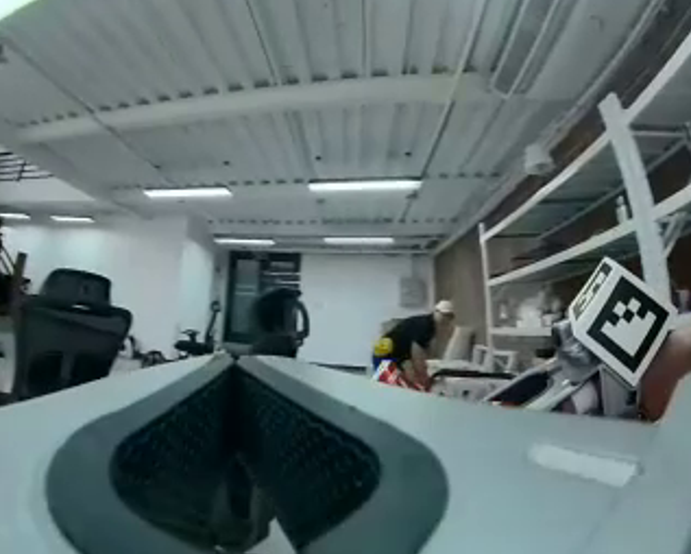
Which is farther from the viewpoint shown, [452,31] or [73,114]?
[73,114]

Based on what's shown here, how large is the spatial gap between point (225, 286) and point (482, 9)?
5597 millimetres

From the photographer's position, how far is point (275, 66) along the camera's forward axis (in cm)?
203.8

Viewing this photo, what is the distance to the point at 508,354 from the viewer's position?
12.023 feet

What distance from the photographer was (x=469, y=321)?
17.064 ft

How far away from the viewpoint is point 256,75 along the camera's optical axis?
83.31 inches

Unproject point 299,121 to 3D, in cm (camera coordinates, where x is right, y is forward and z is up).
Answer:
(-36.2, 281.5, 142.7)

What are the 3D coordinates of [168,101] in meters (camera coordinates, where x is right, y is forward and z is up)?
(-1.444, 2.238, 1.485)

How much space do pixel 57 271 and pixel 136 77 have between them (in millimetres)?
1922

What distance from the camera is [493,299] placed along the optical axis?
122.66 inches

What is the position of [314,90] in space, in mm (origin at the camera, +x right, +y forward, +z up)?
(-160, 2239, 1385)

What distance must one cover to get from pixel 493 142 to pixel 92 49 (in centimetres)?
382.5

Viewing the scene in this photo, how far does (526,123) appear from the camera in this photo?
9.719ft

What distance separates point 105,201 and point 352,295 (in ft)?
14.74

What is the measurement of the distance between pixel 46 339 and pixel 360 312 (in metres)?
5.46

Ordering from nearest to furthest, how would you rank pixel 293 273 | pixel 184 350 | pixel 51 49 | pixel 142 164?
1. pixel 51 49
2. pixel 142 164
3. pixel 184 350
4. pixel 293 273

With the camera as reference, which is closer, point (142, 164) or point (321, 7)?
point (321, 7)

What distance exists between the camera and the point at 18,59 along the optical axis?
1.35m

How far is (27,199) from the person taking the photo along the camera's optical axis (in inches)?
143.97

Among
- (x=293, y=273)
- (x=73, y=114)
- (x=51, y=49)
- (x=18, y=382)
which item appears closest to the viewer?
(x=18, y=382)

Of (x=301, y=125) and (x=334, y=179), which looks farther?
(x=334, y=179)

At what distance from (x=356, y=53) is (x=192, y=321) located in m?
4.58

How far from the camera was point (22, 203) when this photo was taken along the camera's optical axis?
3.68 metres
